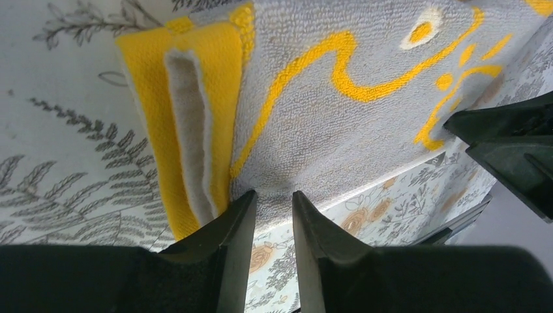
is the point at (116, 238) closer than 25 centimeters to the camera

yep

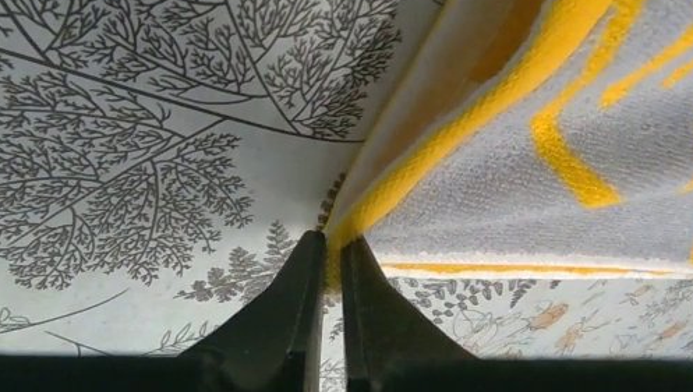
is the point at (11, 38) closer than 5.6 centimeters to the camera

nope

